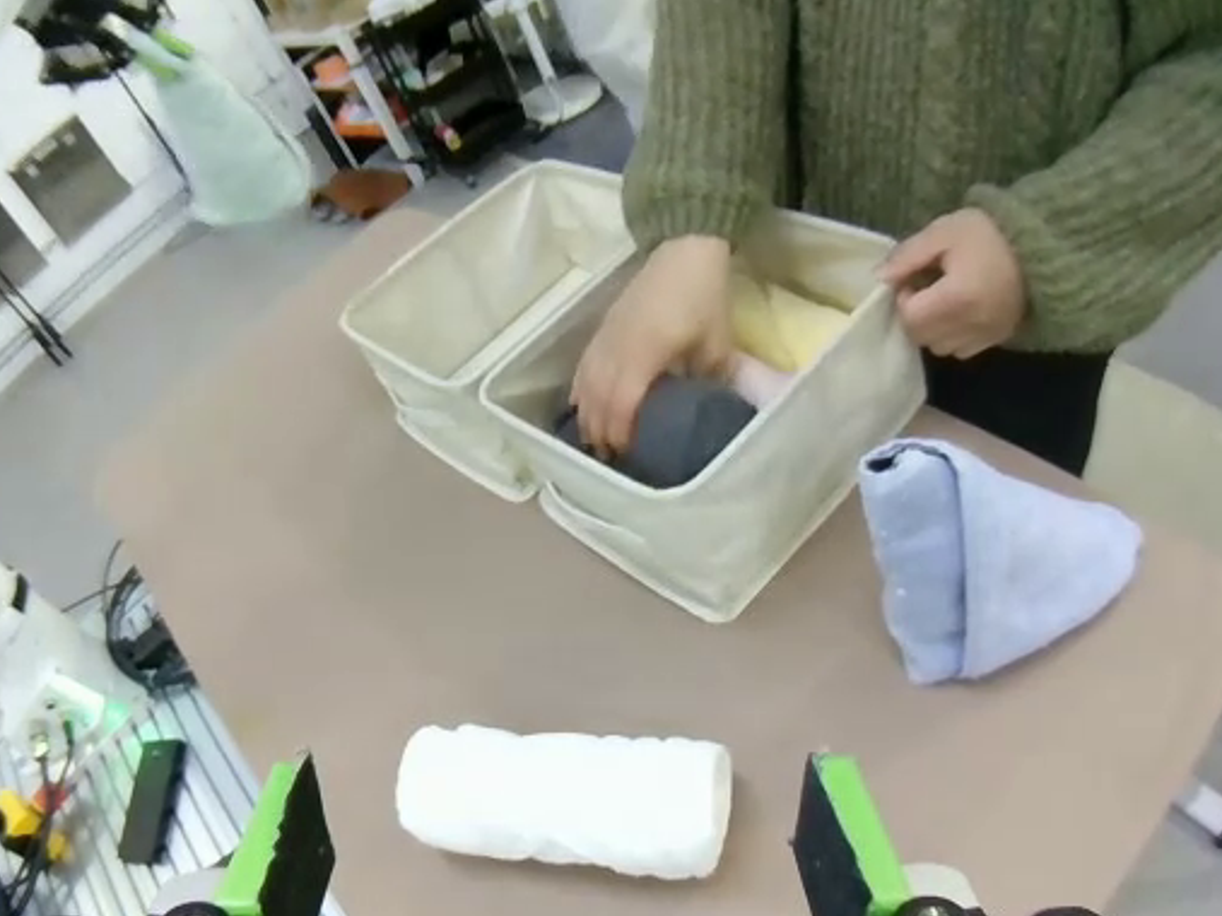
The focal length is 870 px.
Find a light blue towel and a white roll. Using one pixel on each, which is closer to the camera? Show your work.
Light blue towel: at (994, 562), depth ≈ 44.5 cm
White roll: at (567, 799), depth ≈ 49.5 cm
Compare the depths: 44.5 < 49.5
Closer to the camera: light blue towel
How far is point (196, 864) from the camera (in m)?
0.83
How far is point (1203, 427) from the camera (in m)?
1.42
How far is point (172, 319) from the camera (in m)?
3.38
